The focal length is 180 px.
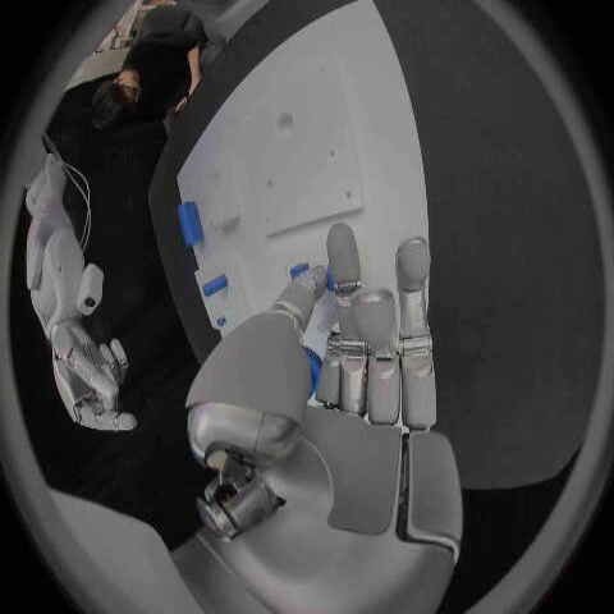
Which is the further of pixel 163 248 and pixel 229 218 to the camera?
pixel 163 248

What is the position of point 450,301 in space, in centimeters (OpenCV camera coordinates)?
(12.0, -0.4, 11.7)

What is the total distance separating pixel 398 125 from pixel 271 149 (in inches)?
4.48

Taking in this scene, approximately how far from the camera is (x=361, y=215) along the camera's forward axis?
0.426 ft

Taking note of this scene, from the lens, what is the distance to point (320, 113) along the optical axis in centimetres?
10.7

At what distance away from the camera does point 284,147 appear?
13.3 cm

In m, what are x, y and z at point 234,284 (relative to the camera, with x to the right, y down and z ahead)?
(-0.105, -0.025, 0.233)

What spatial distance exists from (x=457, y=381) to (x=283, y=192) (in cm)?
23.2

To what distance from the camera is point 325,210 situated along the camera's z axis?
5.33 inches

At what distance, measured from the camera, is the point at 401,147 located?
0.095 m

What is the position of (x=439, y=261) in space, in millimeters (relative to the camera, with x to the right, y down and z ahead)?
(104, -29, 113)

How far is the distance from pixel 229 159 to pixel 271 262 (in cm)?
12.0

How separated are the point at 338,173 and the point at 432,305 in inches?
4.67

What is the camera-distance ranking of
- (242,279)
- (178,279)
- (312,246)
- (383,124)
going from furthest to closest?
1. (178,279)
2. (242,279)
3. (312,246)
4. (383,124)

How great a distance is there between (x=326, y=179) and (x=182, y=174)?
11.81 inches

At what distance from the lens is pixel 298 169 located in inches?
5.26

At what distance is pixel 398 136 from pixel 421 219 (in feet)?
0.173

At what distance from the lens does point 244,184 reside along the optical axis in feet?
0.575

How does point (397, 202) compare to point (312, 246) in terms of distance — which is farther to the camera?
point (312, 246)

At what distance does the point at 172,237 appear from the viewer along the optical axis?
0.357 m

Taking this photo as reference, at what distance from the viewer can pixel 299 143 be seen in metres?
0.125

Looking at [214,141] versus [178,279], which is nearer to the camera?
[214,141]

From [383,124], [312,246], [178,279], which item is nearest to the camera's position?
[383,124]
